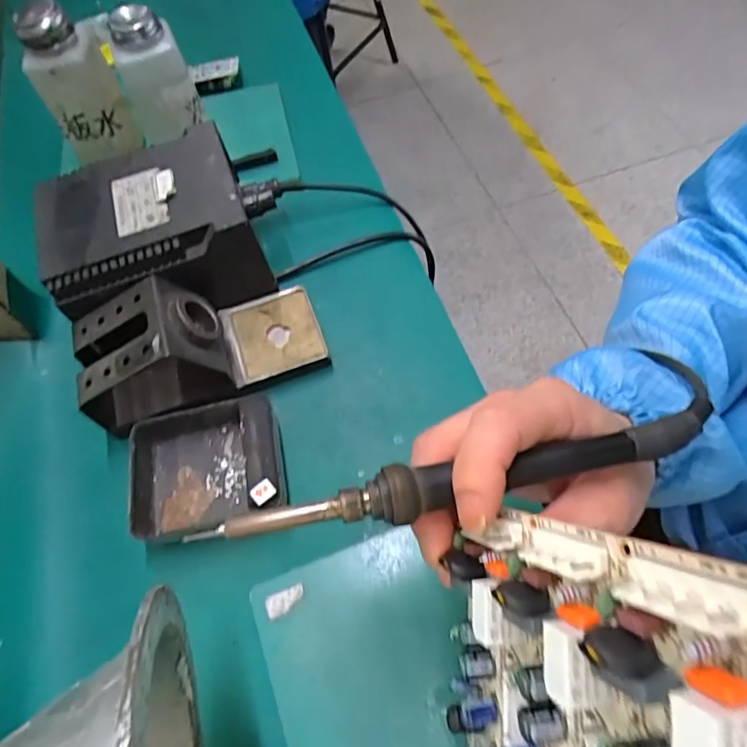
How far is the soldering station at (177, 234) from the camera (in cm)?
39.6
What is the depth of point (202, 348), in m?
0.33
